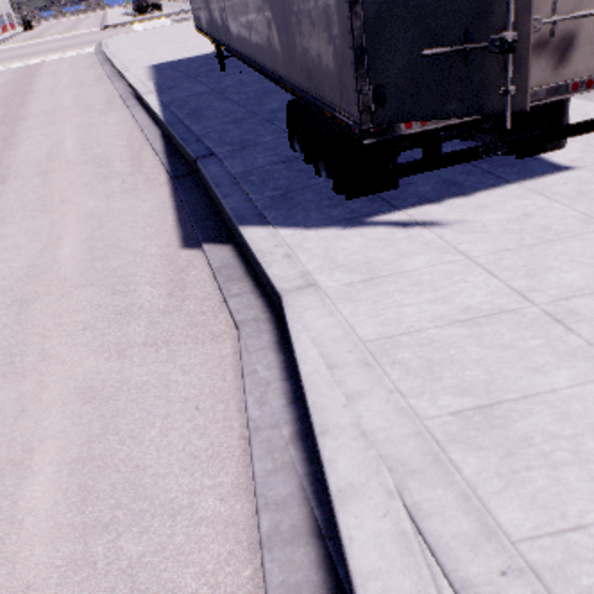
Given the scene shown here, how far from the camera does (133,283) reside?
5.85m

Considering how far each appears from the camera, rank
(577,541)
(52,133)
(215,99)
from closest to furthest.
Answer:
(577,541) < (215,99) < (52,133)

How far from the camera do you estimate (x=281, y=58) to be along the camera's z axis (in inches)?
290

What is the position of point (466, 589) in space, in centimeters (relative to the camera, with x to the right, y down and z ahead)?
(68, 119, 245)

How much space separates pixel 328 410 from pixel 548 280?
6.82 ft

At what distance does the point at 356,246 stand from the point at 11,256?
14.6ft

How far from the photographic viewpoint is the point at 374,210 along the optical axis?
19.4 feet

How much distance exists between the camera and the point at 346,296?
15.0 ft

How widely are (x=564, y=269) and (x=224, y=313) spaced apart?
277cm

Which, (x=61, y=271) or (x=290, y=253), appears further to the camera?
(x=61, y=271)

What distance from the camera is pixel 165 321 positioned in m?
5.13

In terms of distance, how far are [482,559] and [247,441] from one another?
163 cm

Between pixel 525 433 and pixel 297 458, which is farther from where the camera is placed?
pixel 297 458

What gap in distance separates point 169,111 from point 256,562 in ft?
34.4

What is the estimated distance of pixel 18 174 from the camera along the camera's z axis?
10309 millimetres

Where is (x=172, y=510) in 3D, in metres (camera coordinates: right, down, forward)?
(-0.73, 1.23, 3.33)

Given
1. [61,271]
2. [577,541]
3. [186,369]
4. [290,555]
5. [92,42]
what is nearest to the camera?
[577,541]

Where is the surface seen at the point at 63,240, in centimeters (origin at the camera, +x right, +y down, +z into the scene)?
(-301, -73, 715)

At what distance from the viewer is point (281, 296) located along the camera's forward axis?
4.69m

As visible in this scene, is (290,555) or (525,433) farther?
(525,433)

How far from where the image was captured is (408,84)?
4.81 m

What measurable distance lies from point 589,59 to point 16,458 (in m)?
5.82

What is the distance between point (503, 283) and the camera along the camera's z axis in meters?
4.42
